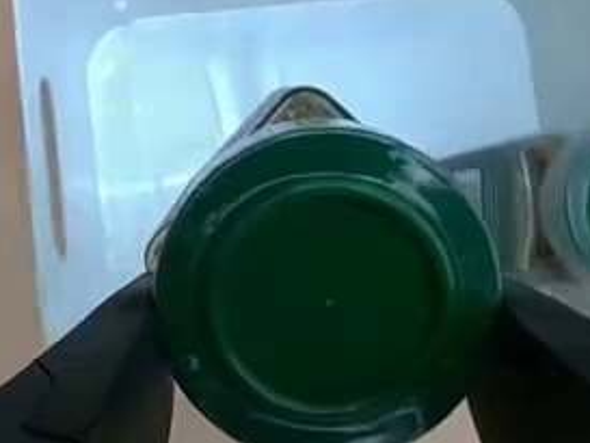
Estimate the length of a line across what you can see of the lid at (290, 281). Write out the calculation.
Physical size ≈ 4.3 cm
Opposite edges: (167, 237), (480, 351)
Size in the image = sqrt((480 - 167)^2 + (351 - 237)^2) = 333 px
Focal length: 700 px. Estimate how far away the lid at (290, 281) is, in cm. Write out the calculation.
Distance from the camera = focal length * physical size / size in the image = 700 * 4.3 / 333 = 9.0 cm
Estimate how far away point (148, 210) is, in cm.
27.1
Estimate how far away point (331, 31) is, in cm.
27.9
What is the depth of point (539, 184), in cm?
19.1
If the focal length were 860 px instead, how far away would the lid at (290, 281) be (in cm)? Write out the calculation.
Distance from the camera = focal length * physical size / size in the image = 860 * 4.3 / 333 = 11.1 cm
